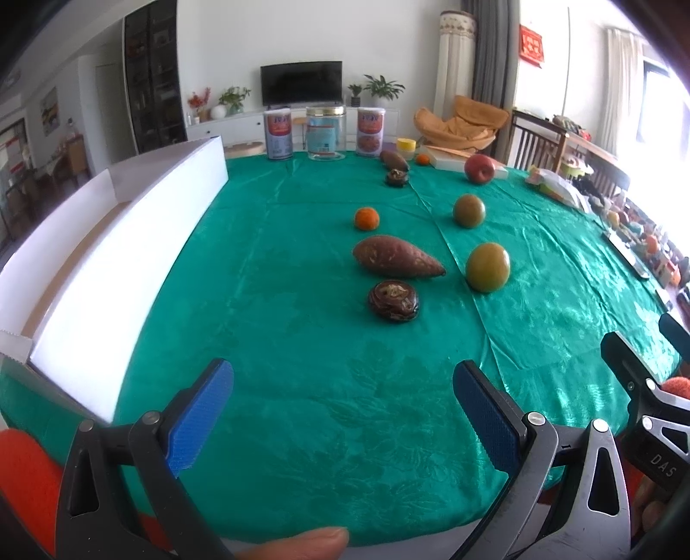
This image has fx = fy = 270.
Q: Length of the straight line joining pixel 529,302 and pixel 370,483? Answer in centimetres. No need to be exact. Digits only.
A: 25
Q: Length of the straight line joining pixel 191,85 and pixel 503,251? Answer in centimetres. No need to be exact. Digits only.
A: 340
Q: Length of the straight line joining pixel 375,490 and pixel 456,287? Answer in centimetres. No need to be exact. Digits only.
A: 21
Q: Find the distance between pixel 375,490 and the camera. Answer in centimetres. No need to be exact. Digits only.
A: 13
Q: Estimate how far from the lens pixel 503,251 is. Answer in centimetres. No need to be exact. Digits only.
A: 23
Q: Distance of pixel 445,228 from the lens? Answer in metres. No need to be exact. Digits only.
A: 0.35
